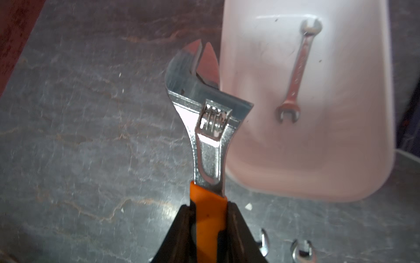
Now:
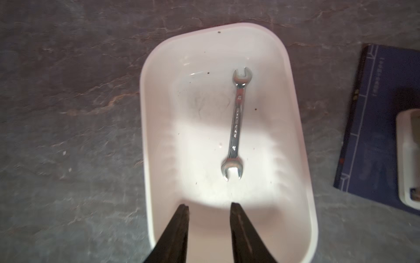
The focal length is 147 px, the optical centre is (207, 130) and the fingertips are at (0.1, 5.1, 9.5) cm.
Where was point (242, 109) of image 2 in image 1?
[306, 58]
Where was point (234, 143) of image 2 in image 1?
[294, 89]
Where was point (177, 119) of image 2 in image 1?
[238, 58]
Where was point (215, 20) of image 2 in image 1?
out of view
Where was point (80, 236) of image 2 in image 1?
[123, 152]
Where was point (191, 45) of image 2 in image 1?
out of view
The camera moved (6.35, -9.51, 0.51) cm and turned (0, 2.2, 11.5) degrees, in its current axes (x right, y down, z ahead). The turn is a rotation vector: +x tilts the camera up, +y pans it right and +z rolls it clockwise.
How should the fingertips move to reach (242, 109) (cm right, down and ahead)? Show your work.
Match in image 1: (306, 58)
Lens distortion: small
Corrected for the turn = (306, 58) rotated by (0, -2.2, -11.5) degrees = (282, 42)
Parallax in y = 42 - 109 = -67 px
Pixels from centre = 42 - 130 = -88 px
Depth = (focal length * move down - pixels from centre * move ahead) / parallax = (147 * (-9.51) - (-88) * 0.51) / (-67) = (-1397.97 - (-44.88)) / (-67) = -1353.09 / (-67) = 20.2 cm
Right of the camera ≈ 4.9 cm
Down from the camera ≈ -2.7 cm
From the fingertips = (right, down, depth) - fingertips = (4.9, -2.7, 20.2) - (0.1, 5.1, 9.5) = (4.8, -7.8, 10.7) cm
Would closing now pinch that exact spot? no
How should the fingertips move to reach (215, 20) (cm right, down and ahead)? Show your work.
Match in image 1: out of view, so can't triangulate
Depth ≈ 24.0 cm
Right of the camera ≈ 1.4 cm
Down from the camera ≈ -16.6 cm
From the fingertips = (right, down, depth) - fingertips = (1.4, -16.6, 24.0) - (0.1, 5.1, 9.5) = (1.3, -21.7, 14.5) cm
Would closing now pinch that exact spot? no
